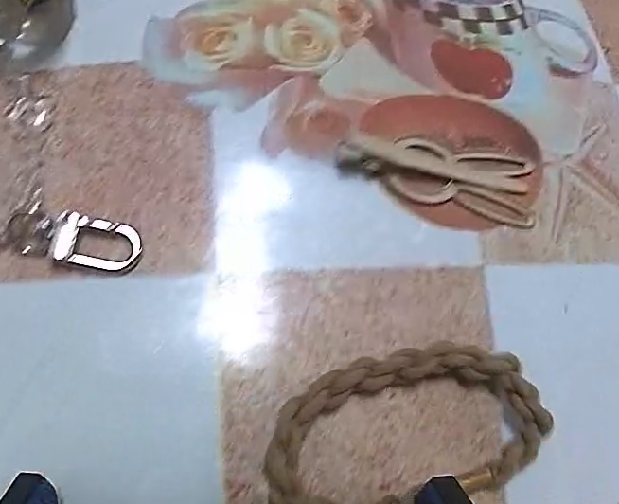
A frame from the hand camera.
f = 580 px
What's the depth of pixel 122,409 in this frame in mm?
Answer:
121 millimeters.
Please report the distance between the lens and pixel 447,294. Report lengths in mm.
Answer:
141 millimeters.
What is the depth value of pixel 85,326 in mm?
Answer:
127 millimeters.
